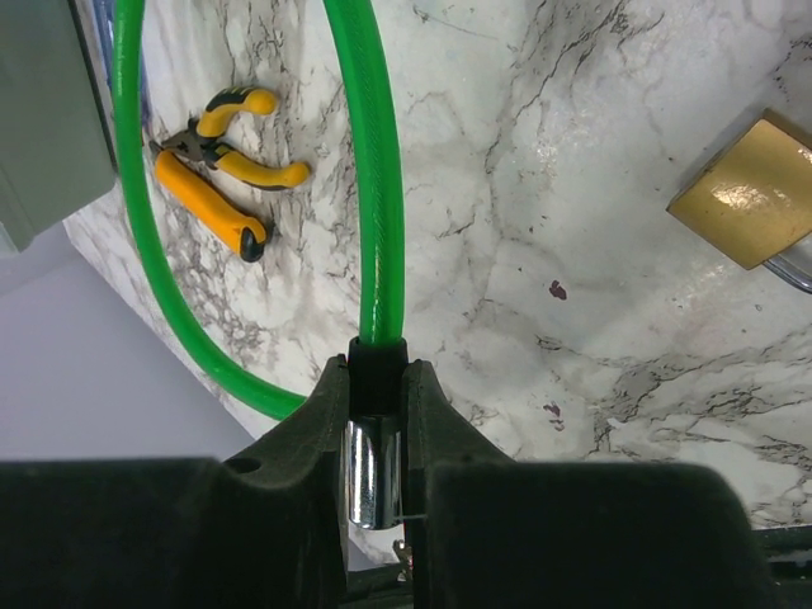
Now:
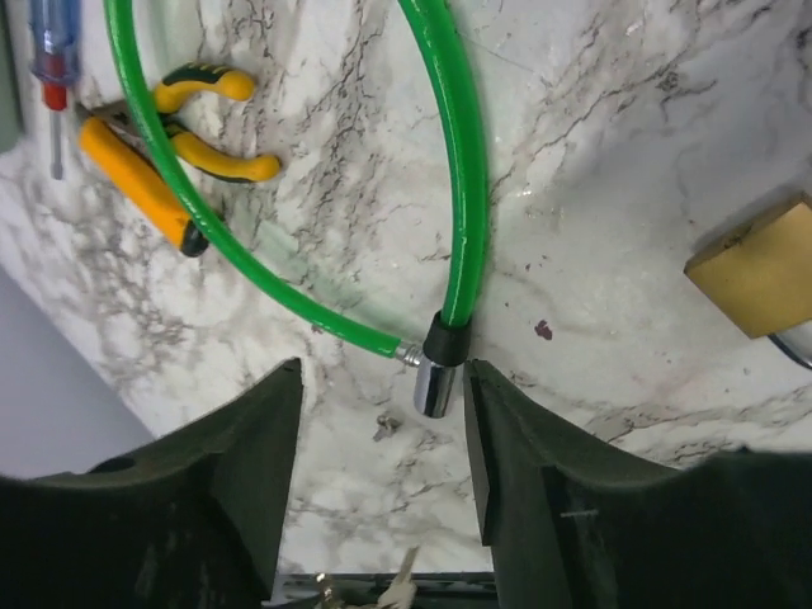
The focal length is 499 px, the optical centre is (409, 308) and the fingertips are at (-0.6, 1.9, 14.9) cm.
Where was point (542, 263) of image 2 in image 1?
[543, 223]
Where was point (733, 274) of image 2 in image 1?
[711, 204]
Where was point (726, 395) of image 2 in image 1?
[744, 335]
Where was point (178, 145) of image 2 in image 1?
[227, 163]
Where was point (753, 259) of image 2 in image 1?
[724, 185]
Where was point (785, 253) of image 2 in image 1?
[755, 173]
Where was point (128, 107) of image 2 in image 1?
[186, 136]
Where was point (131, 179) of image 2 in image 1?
[196, 200]
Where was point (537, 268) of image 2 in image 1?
[539, 229]
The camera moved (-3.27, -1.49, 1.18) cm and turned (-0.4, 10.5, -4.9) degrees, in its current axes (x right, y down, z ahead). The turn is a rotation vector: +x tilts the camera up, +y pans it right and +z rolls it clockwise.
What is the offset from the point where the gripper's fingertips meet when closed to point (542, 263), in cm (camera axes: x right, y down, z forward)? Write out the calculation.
Match in image 1: (543, 223)
Lens distortion: small
Corrected for the turn = (543, 223) rotated by (0.4, -10.5, 4.9) degrees = (455, 230)
Shift in x = 455 − 542 = -87 px
Pixels from centre = 455 − 409 = 46 px
Depth = (focal length × move right − pixels from centre × move ahead) / shift = (499 × (-3.27) − 46 × 1.18) / (-87) = (-1631.73 − 54.28) / (-87) = -1686.01 / (-87) = 19.4 cm
Right of the camera = (x − centre x) × depth / focal length = (542 − 409) × 19.4 / 499 = 5.2 cm
Down from the camera = (y − centre y) × depth / focal length = (263 − 308) × 19.4 / 499 = -1.7 cm
Offset = (right, down, depth) − fingertips = (5.2, -1.7, 19.4) − (-0.6, 1.9, 14.9) = (5.8, -3.6, 4.5) cm
Is that point where the fingertips would close? no
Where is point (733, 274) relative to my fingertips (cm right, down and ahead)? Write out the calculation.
Match in image 1: (711, 204)
Lens distortion: small
Corrected for the turn = (711, 204) rotated by (0.4, -10.5, 4.9) degrees = (605, 230)
Shift in x = 605 − 733 = -128 px
Pixels from centre = 605 − 409 = 196 px
Depth = (focal length × move right − pixels from centre × move ahead) / shift = (499 × (-3.27) − 196 × 1.18) / (-128) = (-1631.73 − 231.28) / (-128) = -1863.01 / (-128) = 14.6 cm
Right of the camera = (x − centre x) × depth / focal length = (733 − 409) × 14.6 / 499 = 9.5 cm
Down from the camera = (y − centre y) × depth / focal length = (274 − 308) × 14.6 / 499 = -1.0 cm
Offset = (right, down, depth) − fingertips = (9.5, -1.0, 14.6) − (-0.6, 1.9, 14.9) = (10.1, -2.9, -0.3) cm
Is that point where the fingertips would close? no
